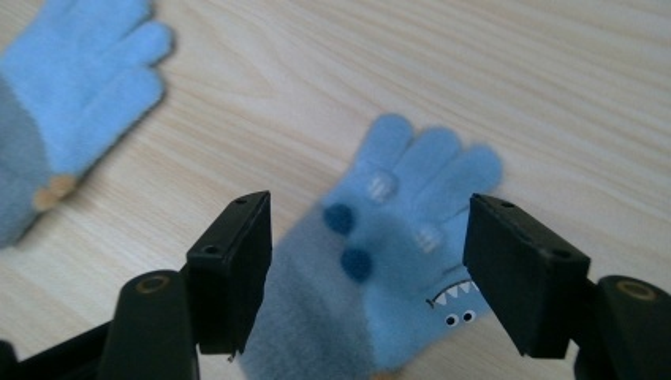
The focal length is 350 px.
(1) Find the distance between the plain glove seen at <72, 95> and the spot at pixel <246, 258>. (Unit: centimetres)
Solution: 14.6
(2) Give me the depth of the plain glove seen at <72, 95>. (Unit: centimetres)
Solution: 16.1
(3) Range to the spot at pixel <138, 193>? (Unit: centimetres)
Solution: 16.1
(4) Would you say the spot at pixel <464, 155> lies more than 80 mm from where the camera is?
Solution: Yes
